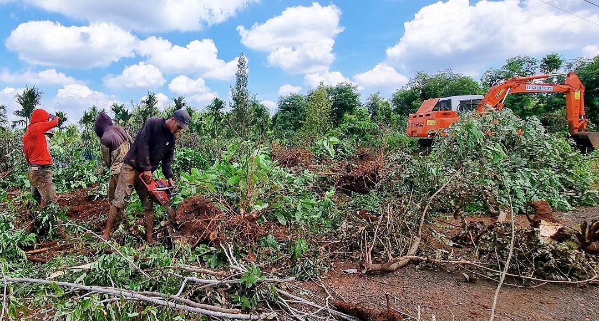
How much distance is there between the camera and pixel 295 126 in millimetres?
20969

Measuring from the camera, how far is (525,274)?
11.2ft

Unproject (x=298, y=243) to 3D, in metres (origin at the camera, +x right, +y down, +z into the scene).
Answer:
(-0.01, 0.81, 3.73)

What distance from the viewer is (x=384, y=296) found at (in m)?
3.21

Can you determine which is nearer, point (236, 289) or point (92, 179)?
point (236, 289)

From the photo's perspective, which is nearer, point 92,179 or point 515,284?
point 515,284

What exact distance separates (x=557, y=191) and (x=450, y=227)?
2671 millimetres

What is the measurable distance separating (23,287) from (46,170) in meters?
2.37

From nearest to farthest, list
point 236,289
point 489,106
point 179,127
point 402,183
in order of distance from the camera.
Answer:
point 236,289, point 179,127, point 402,183, point 489,106

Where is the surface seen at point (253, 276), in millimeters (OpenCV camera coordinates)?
(-321, 818, 2689)

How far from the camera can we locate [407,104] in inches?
1017

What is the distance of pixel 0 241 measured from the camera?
11.8 ft

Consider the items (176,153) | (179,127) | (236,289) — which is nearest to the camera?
(236,289)

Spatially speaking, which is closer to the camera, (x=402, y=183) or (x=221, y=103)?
(x=402, y=183)

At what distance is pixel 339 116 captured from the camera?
811 inches

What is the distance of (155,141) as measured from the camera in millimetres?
4098

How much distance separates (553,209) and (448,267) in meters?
3.48

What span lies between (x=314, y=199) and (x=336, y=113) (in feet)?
54.3

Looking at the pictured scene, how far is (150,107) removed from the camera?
73.4 ft

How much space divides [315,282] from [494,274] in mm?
1635

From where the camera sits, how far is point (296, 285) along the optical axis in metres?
3.40

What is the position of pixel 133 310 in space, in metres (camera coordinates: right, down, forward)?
(-1.12, 1.01, 2.59)

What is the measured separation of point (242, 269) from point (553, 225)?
3.69m
